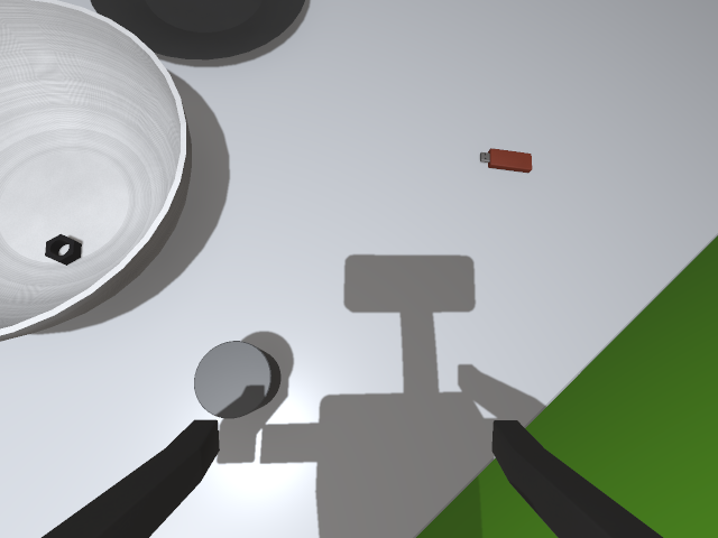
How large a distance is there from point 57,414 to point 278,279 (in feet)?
0.491

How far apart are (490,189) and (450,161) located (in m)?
0.038

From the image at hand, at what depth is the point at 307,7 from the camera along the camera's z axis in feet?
1.083

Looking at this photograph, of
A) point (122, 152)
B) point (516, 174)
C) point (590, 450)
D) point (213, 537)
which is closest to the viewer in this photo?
point (213, 537)

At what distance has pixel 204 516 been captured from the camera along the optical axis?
218 millimetres

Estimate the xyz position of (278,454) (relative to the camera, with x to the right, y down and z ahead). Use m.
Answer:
(-0.048, 0.112, 0.231)

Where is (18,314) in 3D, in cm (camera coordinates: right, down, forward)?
(-19.1, 2.5, 21.4)

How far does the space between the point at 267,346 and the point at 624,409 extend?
581 millimetres

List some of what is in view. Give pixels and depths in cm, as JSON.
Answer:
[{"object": "bowl", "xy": [82, 160], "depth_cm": 26.6}, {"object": "cylinder", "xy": [236, 379], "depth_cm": 18.8}, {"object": "plug", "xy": [507, 160], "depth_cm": 30.1}, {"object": "nut", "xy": [56, 247], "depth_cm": 24.3}]

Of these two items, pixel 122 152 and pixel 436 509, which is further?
pixel 122 152

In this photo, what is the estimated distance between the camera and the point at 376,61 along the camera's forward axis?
32.2 cm

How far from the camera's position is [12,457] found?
21.6 centimetres

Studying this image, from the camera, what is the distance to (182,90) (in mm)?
294

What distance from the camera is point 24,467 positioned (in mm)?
216

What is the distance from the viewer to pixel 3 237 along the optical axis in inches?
9.67

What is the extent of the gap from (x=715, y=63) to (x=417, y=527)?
48.3 centimetres

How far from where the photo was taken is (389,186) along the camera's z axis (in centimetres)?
29.0

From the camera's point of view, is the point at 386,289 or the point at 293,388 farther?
the point at 386,289
